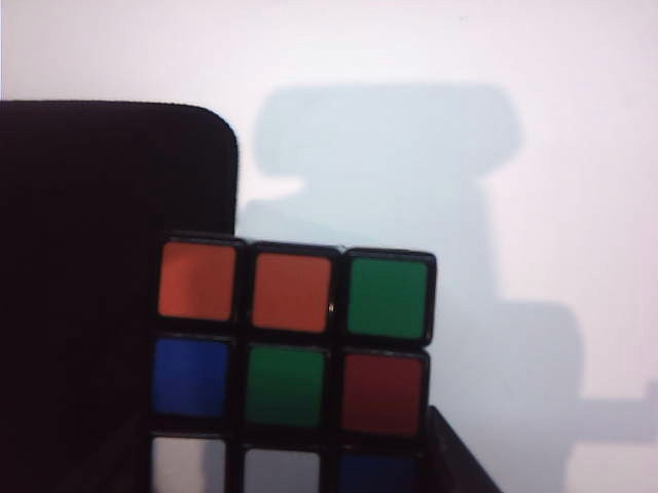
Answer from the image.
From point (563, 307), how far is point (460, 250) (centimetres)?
About 3.7cm.

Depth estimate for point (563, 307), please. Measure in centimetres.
About 14.7cm.

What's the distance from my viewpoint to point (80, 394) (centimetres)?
About 15.1cm.

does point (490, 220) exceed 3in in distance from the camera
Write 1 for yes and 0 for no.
1

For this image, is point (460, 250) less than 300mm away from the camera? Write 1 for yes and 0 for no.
1

